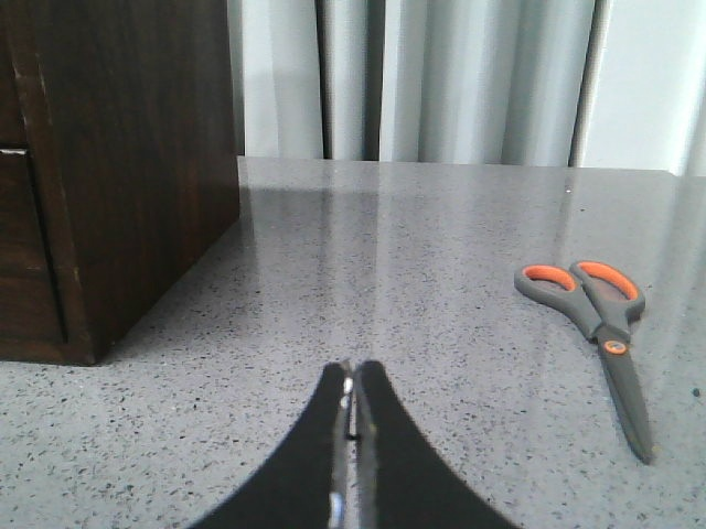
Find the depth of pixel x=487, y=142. around 72.0 centimetres
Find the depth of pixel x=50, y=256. around 26.0 centimetres
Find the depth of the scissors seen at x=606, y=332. around 31.3 centimetres
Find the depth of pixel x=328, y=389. around 9.9 centimetres
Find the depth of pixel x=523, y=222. around 51.5 centimetres
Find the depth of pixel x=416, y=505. around 6.7 centimetres
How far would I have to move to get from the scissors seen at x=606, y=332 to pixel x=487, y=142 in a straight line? around 45.1 centimetres
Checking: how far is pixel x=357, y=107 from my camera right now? around 71.6 centimetres
